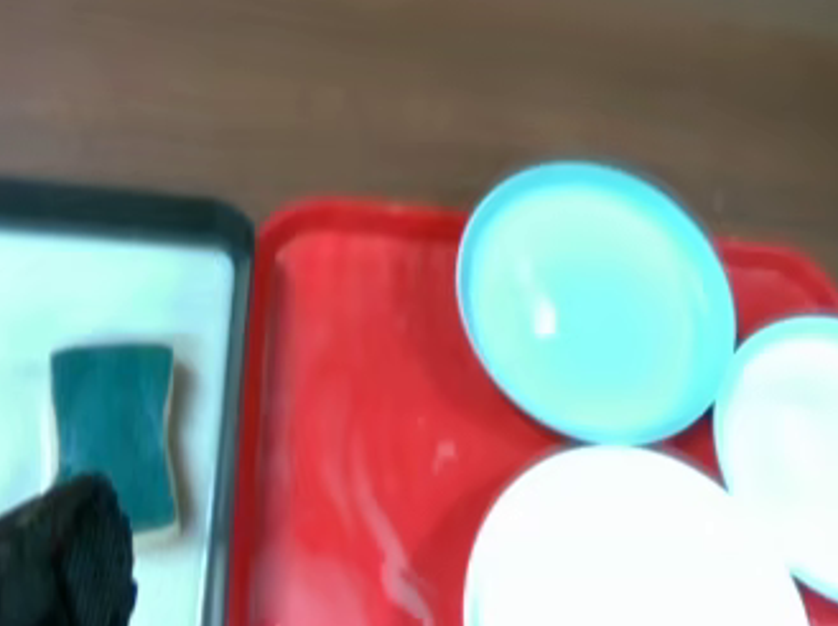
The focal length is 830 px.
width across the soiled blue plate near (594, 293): 182 mm
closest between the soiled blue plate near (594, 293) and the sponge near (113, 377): The sponge
